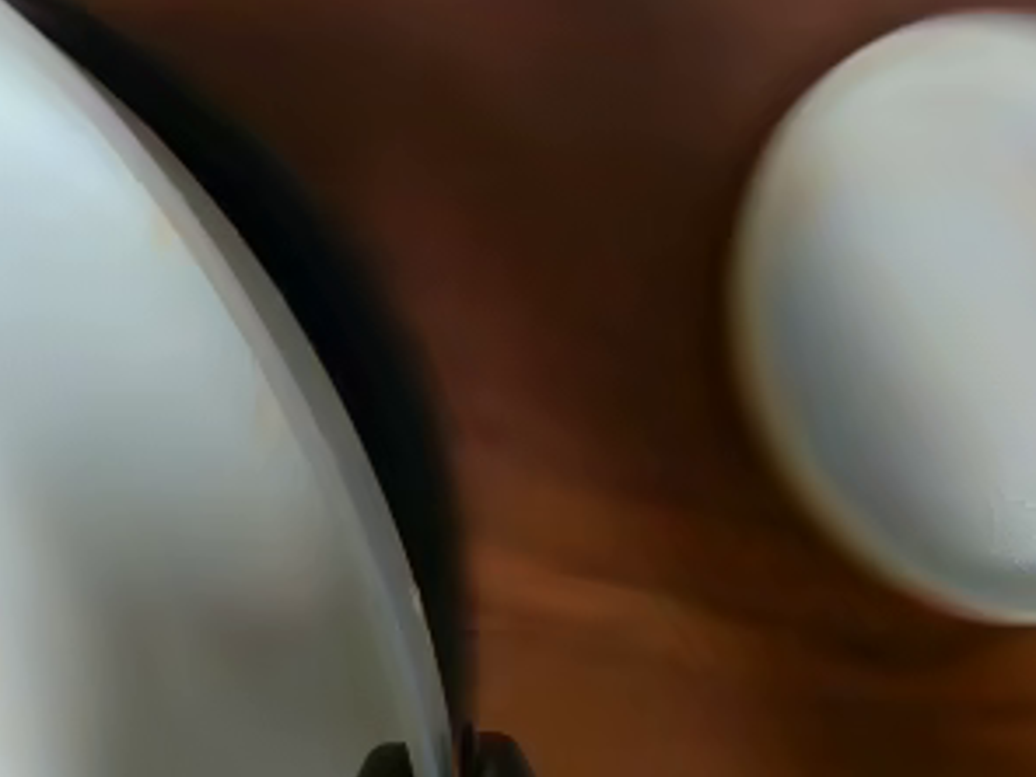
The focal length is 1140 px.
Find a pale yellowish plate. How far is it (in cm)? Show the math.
Position in the image: (1020, 316)
Opposite edges: (1016, 15), (1016, 621)
Size in the image = 621 - 15 = 606 px
Actual size: about 19.3 cm
Depth = focal length * actual size / size in the image = 1140 * 19.3 / 606 = 36.3 cm
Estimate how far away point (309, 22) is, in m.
0.33
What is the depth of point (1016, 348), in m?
0.36
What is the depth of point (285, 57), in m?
0.33
